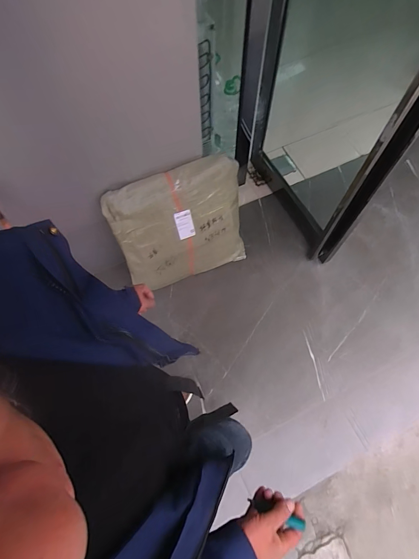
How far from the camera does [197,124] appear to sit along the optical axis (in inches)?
46.80

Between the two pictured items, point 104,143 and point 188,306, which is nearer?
point 104,143

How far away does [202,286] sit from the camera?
177.4 cm

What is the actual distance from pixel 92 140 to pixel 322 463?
1.72 meters

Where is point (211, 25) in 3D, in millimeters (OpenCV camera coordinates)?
(8, -1028, 1253)

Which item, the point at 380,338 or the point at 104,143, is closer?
the point at 104,143

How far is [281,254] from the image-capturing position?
68.89 inches

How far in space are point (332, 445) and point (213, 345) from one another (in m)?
0.74

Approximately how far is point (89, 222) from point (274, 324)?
3.431 feet

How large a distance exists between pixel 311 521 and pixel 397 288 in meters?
1.23

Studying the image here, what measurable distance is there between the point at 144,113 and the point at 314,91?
1123mm

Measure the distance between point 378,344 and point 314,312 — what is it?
1.096 feet

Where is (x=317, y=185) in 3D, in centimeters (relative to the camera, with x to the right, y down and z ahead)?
(66.5, -57.6, 190.9)

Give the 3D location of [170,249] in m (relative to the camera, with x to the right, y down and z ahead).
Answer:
(-0.182, -0.136, 1.428)

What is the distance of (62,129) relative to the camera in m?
1.11

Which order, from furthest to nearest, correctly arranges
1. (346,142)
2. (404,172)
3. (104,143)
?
(346,142) → (404,172) → (104,143)

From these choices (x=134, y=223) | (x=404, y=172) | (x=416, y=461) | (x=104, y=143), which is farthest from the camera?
(x=404, y=172)

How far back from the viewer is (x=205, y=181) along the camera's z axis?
4.313ft

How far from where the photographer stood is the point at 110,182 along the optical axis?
4.272ft

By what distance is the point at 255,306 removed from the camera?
1.64 m

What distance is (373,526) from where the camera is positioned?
147.9cm

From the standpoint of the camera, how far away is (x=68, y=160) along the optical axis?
1208 millimetres

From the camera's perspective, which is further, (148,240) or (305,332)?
(305,332)
